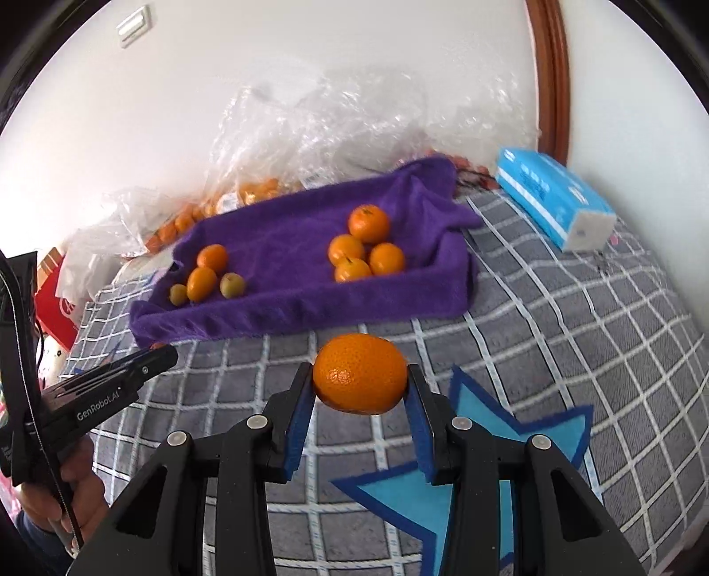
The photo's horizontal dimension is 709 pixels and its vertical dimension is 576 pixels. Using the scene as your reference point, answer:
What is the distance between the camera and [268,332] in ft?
0.737

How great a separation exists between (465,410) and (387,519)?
8.3cm

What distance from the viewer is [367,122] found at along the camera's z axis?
0.305 metres

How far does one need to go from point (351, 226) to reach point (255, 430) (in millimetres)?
234

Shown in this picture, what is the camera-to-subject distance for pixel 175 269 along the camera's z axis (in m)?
0.297

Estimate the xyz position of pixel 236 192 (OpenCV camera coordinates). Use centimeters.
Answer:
(-20.3, -18.1, 39.4)

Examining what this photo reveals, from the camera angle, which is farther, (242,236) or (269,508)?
(242,236)

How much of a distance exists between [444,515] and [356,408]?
3.55 inches

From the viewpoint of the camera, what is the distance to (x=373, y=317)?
0.701 ft

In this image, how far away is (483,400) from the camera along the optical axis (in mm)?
156

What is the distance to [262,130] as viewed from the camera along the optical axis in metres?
0.370

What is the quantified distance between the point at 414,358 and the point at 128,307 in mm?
419

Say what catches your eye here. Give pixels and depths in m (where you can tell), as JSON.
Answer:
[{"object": "red box", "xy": [58, 306]}, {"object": "blue tissue pack", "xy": [554, 200], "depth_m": 0.215}, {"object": "tray", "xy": [301, 306], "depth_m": 0.210}]

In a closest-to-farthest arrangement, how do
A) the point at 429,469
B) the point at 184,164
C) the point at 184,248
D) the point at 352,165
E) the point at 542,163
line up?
the point at 429,469 → the point at 542,163 → the point at 184,248 → the point at 352,165 → the point at 184,164

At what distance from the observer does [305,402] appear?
0.095 metres

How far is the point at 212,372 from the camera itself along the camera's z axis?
209 mm

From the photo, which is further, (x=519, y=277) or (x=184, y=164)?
(x=184, y=164)

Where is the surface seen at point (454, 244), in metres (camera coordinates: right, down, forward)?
(0.079, -0.048, 0.217)
